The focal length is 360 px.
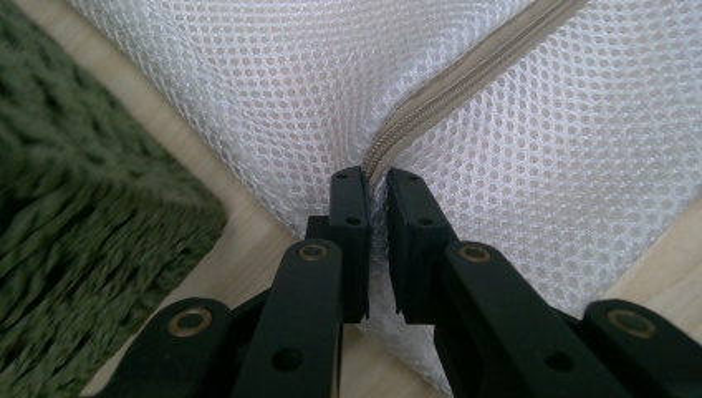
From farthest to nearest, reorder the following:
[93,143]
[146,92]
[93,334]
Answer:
[146,92]
[93,334]
[93,143]

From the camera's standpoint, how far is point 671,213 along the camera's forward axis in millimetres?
100

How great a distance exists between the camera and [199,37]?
115 mm

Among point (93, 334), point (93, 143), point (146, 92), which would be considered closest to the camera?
point (93, 143)

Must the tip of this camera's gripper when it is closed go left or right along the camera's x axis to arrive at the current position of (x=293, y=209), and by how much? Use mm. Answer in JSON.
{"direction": "left", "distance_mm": 27}

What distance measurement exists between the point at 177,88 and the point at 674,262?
0.163 m

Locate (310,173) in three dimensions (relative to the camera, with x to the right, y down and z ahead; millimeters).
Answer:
(-11, -7, 106)

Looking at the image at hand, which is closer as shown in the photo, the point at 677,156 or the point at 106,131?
the point at 106,131

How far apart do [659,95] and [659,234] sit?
0.042 metres

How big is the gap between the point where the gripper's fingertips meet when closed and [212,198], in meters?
0.054

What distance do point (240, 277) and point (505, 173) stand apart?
0.089m

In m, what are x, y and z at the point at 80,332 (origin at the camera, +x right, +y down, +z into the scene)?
(-0.071, 0.035, 0.093)

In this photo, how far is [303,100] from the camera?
0.365 ft

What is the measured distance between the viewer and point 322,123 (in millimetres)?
110

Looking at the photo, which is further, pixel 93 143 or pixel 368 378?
pixel 368 378

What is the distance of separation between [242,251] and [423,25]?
0.091m

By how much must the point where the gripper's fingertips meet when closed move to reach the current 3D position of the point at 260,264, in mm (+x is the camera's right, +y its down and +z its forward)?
(-39, 15, 4)

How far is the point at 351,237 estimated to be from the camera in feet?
0.244

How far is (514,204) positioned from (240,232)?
0.282 ft

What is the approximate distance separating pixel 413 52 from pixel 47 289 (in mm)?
105

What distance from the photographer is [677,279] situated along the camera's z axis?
109 millimetres

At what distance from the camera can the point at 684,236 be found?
0.364ft

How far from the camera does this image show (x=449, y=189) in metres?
0.106

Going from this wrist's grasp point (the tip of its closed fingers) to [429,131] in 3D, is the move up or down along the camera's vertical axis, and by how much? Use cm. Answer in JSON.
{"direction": "up", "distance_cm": 2.7}

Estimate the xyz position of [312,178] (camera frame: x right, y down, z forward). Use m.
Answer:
(-0.011, -0.006, 0.105)

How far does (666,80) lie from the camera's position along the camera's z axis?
10.8 centimetres
